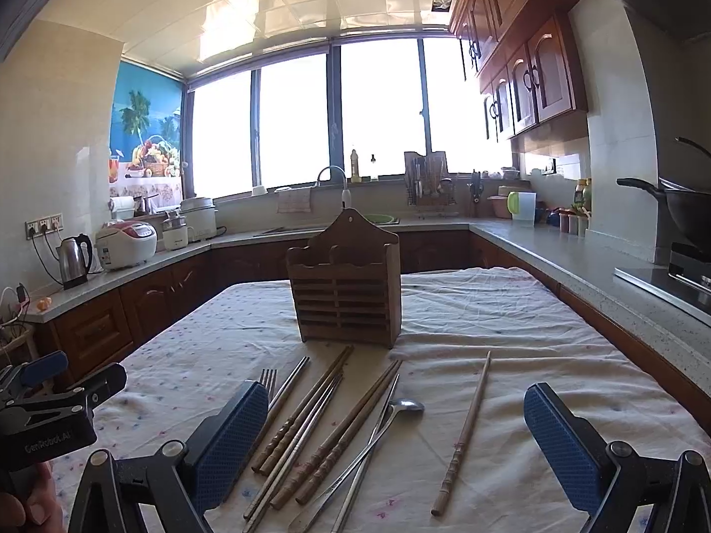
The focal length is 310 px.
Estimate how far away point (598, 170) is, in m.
0.77
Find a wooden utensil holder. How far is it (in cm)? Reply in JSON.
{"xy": [344, 277], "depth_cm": 39.5}
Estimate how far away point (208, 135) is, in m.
1.98
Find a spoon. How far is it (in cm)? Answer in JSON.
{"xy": [300, 525], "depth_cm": 15.9}
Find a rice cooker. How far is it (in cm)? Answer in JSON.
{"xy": [138, 245], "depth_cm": 102.0}
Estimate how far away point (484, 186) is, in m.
1.83
